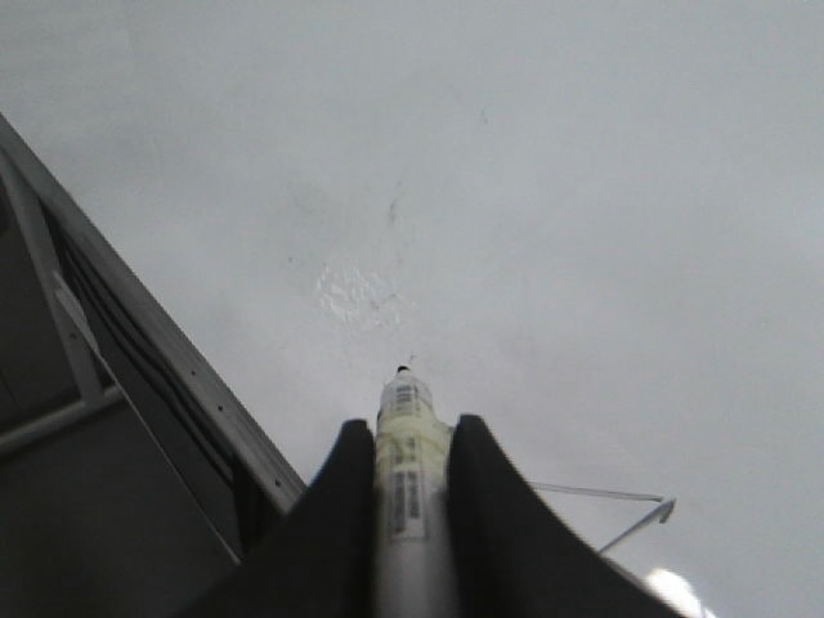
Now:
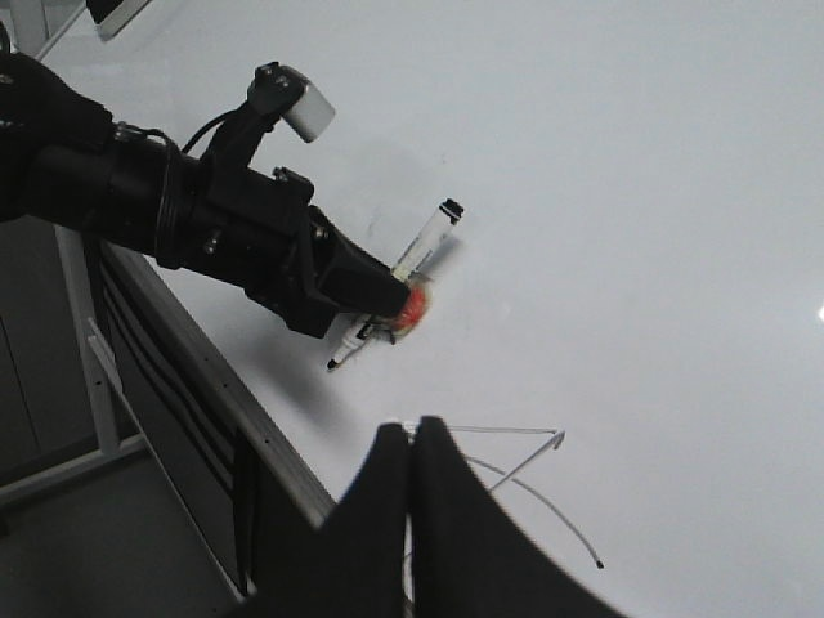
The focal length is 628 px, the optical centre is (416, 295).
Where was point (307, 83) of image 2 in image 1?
moved
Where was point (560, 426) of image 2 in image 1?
[667, 494]
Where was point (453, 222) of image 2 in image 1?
moved
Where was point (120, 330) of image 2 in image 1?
[88, 296]
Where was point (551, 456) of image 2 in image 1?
[658, 530]
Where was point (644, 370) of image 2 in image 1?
[782, 424]
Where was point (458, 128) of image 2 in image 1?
[504, 75]
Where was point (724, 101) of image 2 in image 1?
out of view
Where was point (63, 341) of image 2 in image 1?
[28, 294]
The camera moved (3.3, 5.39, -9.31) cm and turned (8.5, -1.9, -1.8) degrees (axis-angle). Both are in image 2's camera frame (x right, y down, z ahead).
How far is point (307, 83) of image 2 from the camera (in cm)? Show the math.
Match in image 1: it moved, so can't triangulate
Estimated depth ≈ 30.3 cm
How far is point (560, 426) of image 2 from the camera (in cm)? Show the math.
Match in image 1: (667, 494)
Lens distortion: small
With the camera's turn undone = (667, 494) rotated by (-8.5, 1.9, 1.8) degrees = (700, 615)
Disparity in y = 615 - 426 = 189 px
Pixels from centre = 615 - 295 = 320 px
Depth = (focal length × move down - pixels from centre × move ahead) / disparity = (628 × 5.39 - 320 × (-9.31)) / 189 = (3384.92 - (-2979.2)) / 189 = 6364.12 / 189 = 33.7 cm
